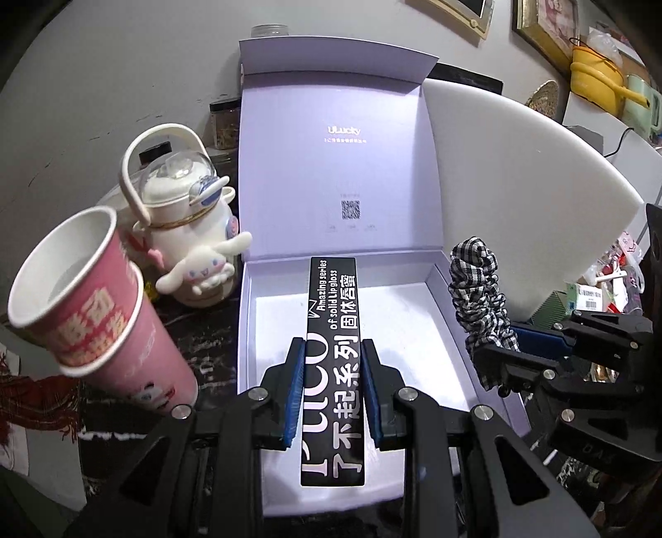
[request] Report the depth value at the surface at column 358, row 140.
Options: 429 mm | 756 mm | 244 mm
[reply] 244 mm
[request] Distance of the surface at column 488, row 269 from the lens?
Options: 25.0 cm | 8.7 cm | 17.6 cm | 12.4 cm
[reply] 12.4 cm
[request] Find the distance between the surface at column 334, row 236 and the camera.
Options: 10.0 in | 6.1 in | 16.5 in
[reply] 10.0 in
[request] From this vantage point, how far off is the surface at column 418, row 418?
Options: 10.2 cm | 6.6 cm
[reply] 6.6 cm
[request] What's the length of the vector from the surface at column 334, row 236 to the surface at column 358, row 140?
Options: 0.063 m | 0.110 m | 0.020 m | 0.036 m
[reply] 0.110 m
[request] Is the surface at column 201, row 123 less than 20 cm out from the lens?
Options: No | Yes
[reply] No
